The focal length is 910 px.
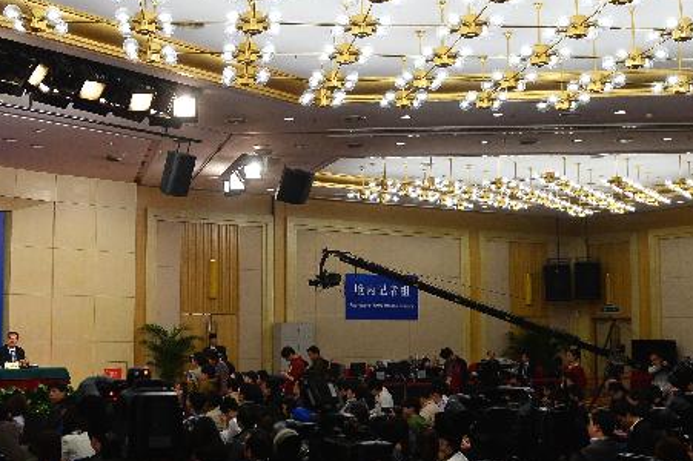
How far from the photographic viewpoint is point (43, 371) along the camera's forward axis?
38.6 feet

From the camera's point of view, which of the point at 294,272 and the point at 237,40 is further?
the point at 294,272

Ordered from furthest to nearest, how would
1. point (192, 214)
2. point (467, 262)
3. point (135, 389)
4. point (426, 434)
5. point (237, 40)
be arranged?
point (467, 262)
point (192, 214)
point (237, 40)
point (426, 434)
point (135, 389)

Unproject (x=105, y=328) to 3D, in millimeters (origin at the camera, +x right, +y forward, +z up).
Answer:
(-4034, 14804, -1641)

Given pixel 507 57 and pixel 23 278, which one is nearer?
pixel 507 57

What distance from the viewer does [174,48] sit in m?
8.38

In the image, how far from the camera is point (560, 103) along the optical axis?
9.47 m

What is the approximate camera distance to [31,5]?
6.84 m

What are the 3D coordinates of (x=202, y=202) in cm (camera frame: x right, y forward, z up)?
(-268, 1661, 53)

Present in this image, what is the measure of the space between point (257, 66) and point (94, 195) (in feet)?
23.1

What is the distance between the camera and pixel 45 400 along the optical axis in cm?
1092

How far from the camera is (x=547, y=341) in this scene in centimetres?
2080

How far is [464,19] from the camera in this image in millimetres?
7115

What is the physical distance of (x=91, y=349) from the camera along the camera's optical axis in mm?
14558

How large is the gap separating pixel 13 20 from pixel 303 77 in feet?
11.7

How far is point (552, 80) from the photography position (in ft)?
32.6

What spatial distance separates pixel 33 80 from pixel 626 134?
7.53 metres

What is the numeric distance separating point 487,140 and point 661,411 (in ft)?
19.0

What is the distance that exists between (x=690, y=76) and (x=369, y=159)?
6.09 meters

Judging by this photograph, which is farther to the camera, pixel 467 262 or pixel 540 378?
pixel 467 262

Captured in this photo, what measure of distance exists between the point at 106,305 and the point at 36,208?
6.63ft

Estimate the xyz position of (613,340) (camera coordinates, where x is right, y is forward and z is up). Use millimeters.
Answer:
(5826, 21163, -2435)

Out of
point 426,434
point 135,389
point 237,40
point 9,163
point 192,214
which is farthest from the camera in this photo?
point 192,214
